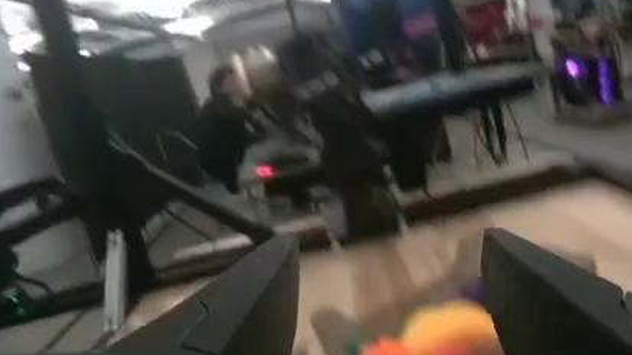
If you stretched a string from point (x=574, y=298) straight to point (x=437, y=222), how long would it be?
[A] 44.0 inches
[B] 27.9 inches
B
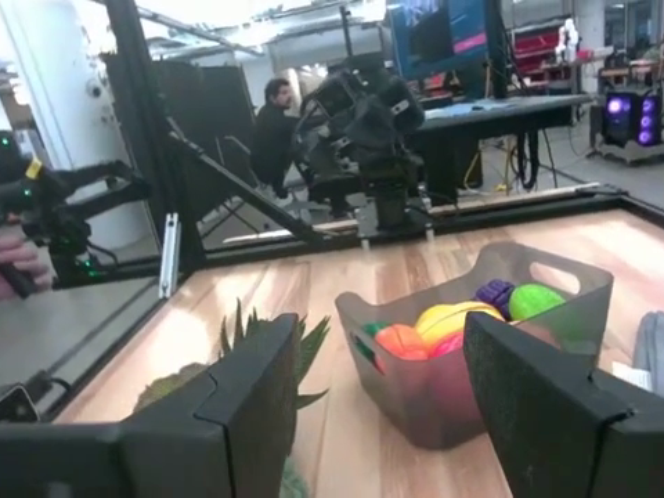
If you stretched a string from point (x=634, y=115) straight to point (x=551, y=471), how long would it be?
[A] 194.6 inches
[B] 101.1 inches
A
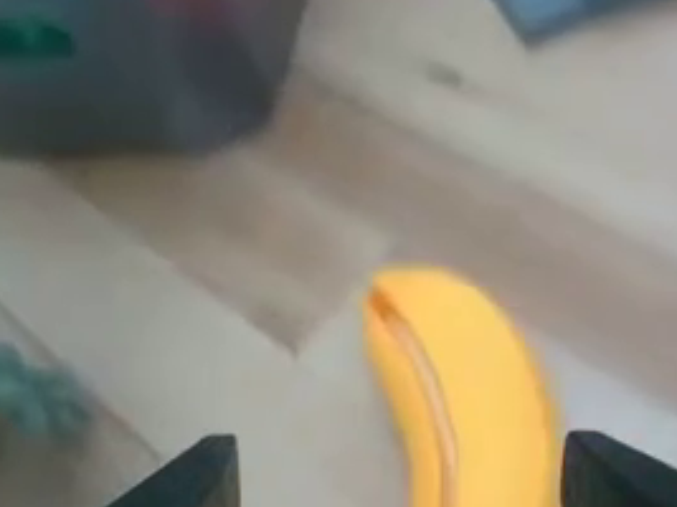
If you stretched a string from point (x=576, y=371) straight to point (x=161, y=442), how long would it be?
[A] 4.5 inches
[B] 2.7 inches
[C] 1.6 inches
A
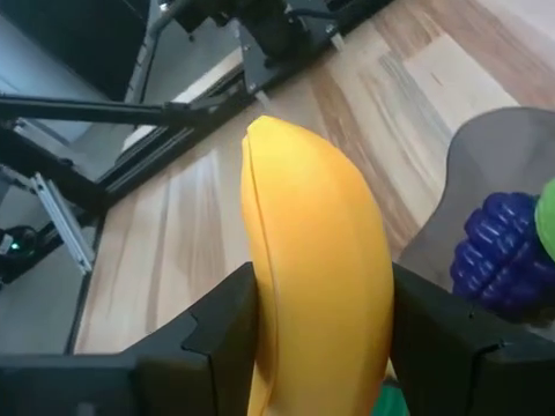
If you stretched a string from point (x=31, y=258) straight to point (x=212, y=202), how long would it be?
[A] 17.1 inches
[B] 29.8 inches
A
